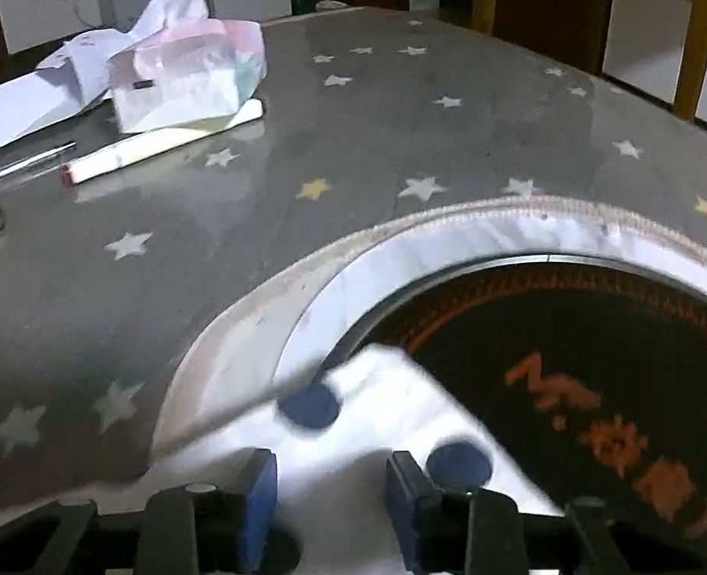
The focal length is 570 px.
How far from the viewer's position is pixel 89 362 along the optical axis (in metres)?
0.22

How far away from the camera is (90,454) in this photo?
0.18m

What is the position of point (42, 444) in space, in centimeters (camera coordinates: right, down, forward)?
(-11.7, 5.8, 18.6)

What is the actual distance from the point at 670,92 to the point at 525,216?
209.2cm

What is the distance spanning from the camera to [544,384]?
21.7 cm

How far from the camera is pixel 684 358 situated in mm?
225

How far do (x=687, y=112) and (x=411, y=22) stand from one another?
0.96m

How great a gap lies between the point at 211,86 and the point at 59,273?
0.516ft

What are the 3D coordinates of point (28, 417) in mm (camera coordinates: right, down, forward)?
(-128, 50, 195)

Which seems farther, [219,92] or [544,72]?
[544,72]

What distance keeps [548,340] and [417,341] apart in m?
0.06

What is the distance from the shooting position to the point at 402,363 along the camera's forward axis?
187mm

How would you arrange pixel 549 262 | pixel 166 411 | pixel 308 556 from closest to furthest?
pixel 308 556, pixel 166 411, pixel 549 262

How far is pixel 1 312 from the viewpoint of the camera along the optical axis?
243 millimetres

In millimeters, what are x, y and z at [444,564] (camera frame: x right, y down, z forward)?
(17, 49, 92)

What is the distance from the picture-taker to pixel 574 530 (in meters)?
0.08

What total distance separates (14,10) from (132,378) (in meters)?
3.46

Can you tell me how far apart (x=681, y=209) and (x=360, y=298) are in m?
0.22

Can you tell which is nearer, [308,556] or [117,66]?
[308,556]

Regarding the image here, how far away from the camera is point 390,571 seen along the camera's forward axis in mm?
123

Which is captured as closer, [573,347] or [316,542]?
[316,542]

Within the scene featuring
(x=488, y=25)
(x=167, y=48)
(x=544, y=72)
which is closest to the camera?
(x=167, y=48)

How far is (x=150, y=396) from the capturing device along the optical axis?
0.675ft
